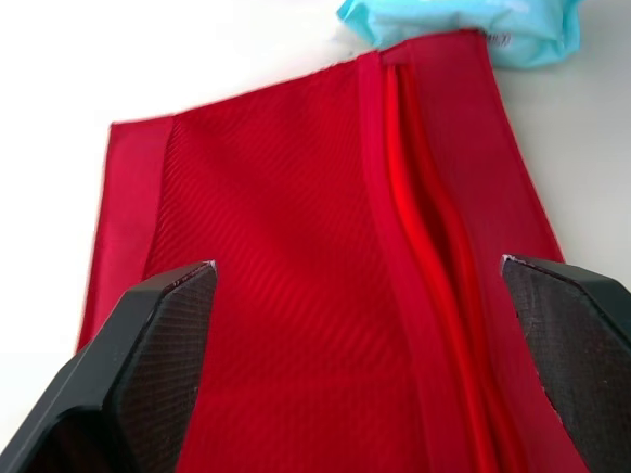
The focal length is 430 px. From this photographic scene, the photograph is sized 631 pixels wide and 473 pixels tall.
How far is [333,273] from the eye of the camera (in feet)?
0.512

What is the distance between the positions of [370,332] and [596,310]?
3.22 inches

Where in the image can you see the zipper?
(428, 243)

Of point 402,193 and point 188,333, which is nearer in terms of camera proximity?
point 188,333

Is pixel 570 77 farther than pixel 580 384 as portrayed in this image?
Yes

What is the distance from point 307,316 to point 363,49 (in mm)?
142

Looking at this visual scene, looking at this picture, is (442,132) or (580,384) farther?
(442,132)

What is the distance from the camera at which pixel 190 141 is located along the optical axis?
0.213m

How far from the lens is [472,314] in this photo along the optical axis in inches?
5.29

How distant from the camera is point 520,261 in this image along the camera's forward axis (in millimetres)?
94

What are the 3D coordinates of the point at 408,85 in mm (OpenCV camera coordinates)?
(40, -65, 182)

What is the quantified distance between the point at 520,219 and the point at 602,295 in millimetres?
88

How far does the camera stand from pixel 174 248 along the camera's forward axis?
7.35 inches

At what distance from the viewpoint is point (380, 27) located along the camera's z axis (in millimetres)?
204

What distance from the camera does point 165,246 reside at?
0.188 m

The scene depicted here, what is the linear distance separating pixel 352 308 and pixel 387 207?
4.1cm

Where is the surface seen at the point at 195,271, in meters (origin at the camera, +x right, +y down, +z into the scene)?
(-0.025, 0.008, 0.091)

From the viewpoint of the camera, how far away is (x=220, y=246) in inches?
7.04
